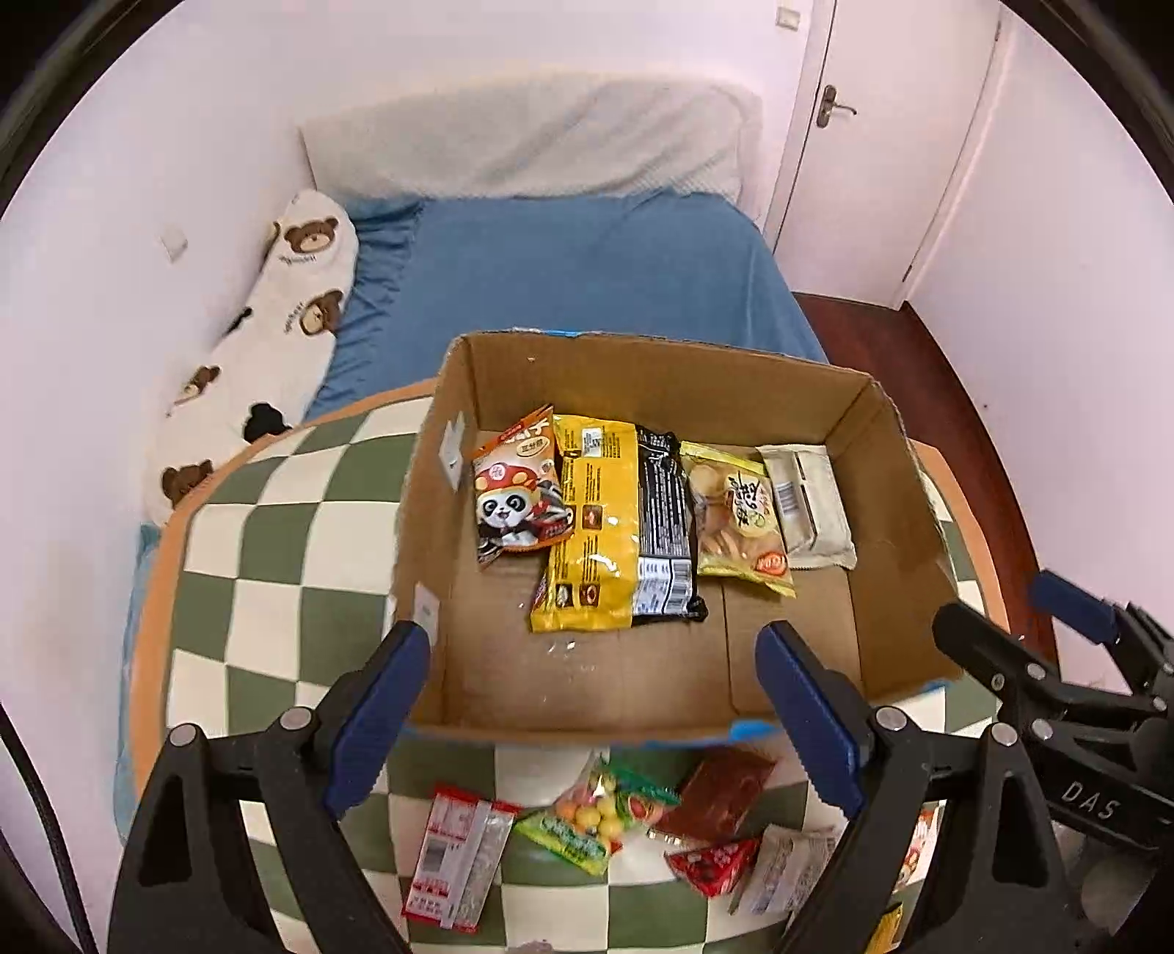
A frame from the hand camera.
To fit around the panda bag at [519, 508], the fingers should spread 6.0 centimeters.
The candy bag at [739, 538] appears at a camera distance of 30.3 centimeters.
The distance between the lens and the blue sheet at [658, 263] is 103.1 centimeters.
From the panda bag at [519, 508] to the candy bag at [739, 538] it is 15.2 centimeters.
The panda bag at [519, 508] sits 29.7 centimeters from the camera.
